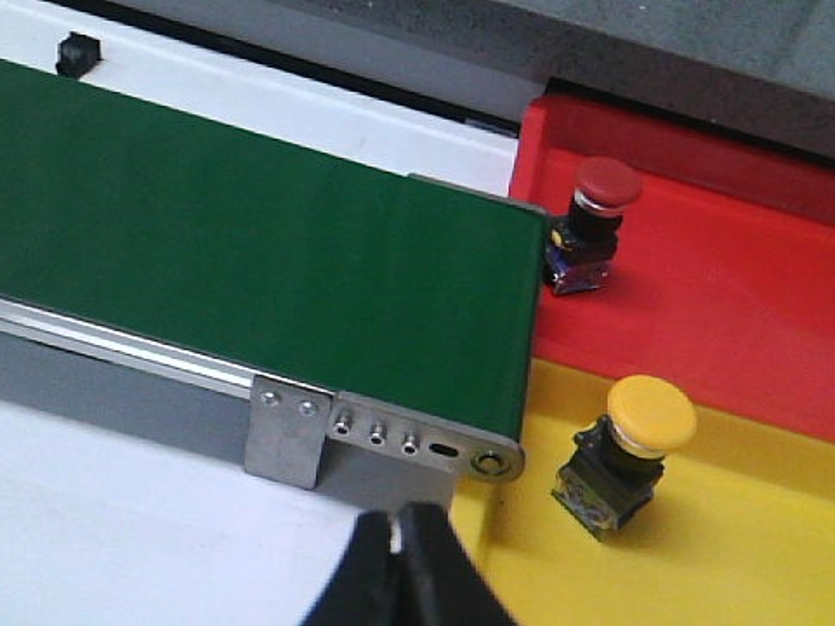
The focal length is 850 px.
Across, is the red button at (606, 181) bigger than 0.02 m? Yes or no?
yes

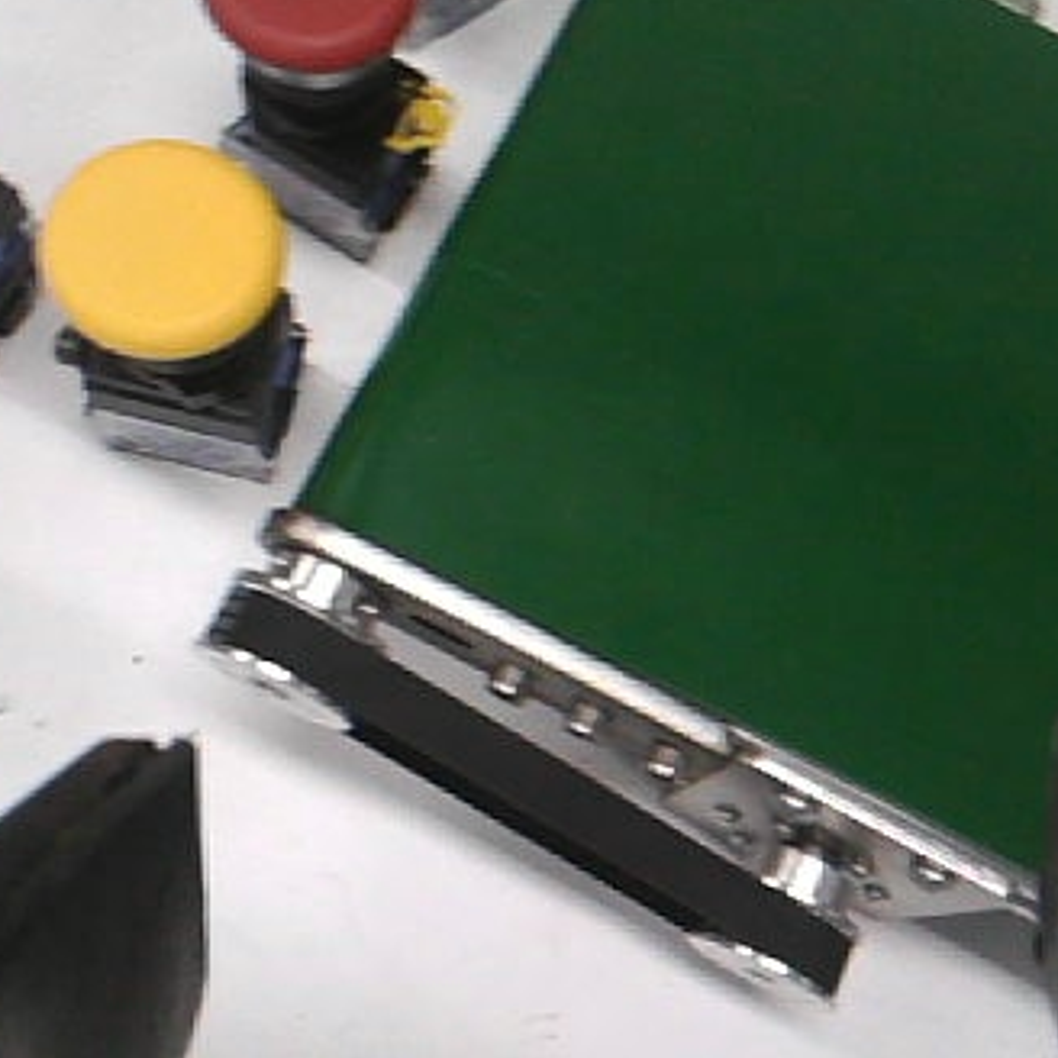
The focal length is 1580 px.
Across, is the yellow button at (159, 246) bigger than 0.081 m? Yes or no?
no

